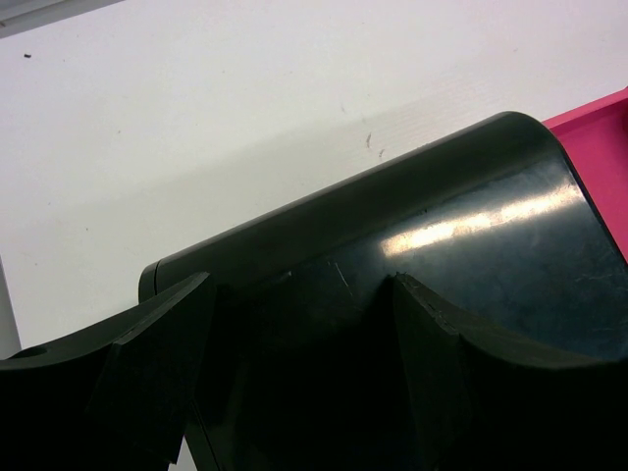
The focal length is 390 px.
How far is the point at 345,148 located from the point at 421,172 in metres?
0.189

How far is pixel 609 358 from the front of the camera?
146 millimetres

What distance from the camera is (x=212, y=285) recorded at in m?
0.149

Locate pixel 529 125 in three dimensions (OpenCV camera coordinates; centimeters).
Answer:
(9.1, -4.7, 16.3)

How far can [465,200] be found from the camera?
0.154 m

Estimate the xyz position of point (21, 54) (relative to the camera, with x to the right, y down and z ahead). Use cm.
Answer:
(-27.9, -17.1, 35.9)

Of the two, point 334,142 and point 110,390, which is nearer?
point 110,390

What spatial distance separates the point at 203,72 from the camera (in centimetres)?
35.4

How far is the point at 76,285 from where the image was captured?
13.04 inches

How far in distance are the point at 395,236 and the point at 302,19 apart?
29.4 cm

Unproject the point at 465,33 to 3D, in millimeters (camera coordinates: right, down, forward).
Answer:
(137, -188, 354)

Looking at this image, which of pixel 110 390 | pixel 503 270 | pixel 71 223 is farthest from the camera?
pixel 71 223

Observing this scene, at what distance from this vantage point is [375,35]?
355 mm

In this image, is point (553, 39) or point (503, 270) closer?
point (503, 270)

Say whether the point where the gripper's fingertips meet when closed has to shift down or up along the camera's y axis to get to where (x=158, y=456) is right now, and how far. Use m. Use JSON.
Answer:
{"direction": "down", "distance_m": 0.039}

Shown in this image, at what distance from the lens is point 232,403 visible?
14.7cm

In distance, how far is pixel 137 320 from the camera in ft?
0.313

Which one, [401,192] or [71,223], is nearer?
[401,192]

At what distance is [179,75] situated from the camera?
354 millimetres

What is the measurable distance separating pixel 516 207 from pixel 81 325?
1.125 ft

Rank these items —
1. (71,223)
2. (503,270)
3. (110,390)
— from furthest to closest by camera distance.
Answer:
(71,223) > (503,270) > (110,390)

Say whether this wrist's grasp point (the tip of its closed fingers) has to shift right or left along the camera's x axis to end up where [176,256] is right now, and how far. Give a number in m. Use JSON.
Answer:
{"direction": "left", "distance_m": 0.056}

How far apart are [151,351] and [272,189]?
254 millimetres

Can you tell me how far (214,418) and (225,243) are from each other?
0.227ft

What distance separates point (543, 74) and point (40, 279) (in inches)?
19.10

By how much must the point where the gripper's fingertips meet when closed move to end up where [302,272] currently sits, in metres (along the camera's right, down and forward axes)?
(0.001, -0.004, 0.003)

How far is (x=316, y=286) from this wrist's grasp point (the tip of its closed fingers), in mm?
7
